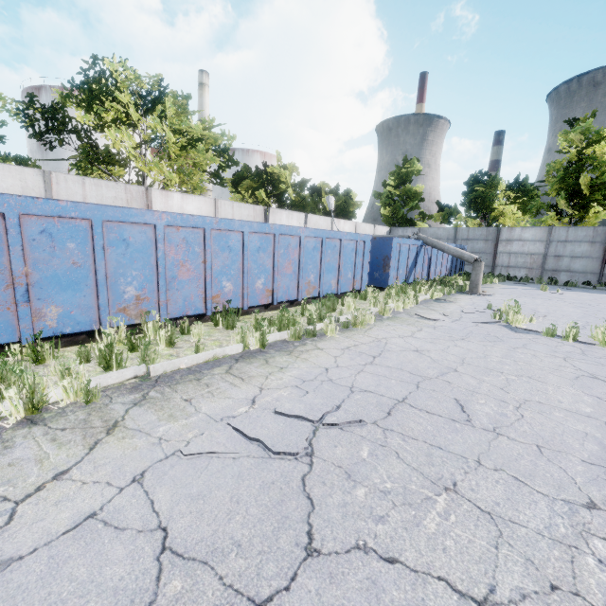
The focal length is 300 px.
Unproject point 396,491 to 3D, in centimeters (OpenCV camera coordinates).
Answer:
(71, 144, 232)

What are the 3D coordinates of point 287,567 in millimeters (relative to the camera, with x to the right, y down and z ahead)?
(-90, 1518, 1738)

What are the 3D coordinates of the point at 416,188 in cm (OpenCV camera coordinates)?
(1082, -1091, 2898)

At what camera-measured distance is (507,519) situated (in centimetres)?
212

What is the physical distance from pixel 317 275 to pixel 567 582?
26.5 ft

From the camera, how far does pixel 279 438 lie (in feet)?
9.27

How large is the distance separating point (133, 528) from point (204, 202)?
535 inches

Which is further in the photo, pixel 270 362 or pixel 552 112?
pixel 552 112

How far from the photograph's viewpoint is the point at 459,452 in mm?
2811

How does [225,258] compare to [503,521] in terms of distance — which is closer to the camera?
[503,521]

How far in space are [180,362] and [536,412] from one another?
4583 millimetres

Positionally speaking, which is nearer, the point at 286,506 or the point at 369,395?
the point at 286,506

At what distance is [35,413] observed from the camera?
10.0ft

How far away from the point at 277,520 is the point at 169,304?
192 inches

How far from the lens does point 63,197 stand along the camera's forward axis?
9.85 meters

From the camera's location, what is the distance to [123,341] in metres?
5.16

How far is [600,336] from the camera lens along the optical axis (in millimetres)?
6516

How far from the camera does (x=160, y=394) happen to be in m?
3.60

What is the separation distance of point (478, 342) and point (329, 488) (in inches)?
208

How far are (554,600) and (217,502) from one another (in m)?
2.04

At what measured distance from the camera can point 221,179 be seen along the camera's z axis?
17.3 m

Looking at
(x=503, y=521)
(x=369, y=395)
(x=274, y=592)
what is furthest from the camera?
(x=369, y=395)

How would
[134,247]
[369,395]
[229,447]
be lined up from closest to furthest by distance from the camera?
[229,447] < [369,395] < [134,247]
